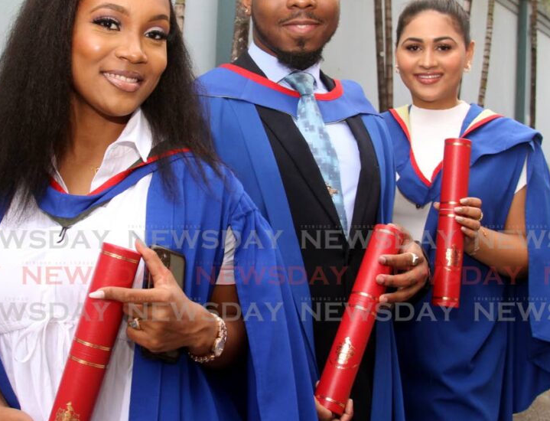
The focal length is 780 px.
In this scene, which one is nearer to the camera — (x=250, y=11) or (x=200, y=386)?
(x=200, y=386)

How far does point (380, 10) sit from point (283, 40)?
16.6 feet

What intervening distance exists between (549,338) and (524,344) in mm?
162

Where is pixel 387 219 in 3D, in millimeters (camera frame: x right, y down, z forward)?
(354, 28, 2479)

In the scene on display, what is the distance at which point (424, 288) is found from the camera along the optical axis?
2.65 meters

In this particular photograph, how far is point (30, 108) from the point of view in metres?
1.73

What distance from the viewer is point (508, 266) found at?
2.89m

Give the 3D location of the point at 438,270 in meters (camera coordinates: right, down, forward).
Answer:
(0.52, 0.19, 2.52)

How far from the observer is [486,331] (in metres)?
2.90

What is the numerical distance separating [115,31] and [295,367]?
85 centimetres

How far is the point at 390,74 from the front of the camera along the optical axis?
6762 mm

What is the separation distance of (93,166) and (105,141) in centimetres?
7

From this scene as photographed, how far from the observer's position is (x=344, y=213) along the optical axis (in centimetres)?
232

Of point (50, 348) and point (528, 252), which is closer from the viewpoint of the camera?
point (50, 348)

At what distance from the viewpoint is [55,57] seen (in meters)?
1.71

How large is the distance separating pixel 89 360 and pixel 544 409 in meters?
4.74

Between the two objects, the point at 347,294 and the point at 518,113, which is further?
the point at 518,113

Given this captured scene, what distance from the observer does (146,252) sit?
4.80ft

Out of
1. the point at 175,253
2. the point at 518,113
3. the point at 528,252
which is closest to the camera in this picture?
the point at 175,253

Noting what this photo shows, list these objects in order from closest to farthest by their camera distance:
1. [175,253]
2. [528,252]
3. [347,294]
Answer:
1. [175,253]
2. [347,294]
3. [528,252]

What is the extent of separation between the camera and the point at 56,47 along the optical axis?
67.1 inches

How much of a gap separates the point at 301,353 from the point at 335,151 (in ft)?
2.55

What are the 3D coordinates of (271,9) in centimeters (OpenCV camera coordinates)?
(-1, -62, 241)
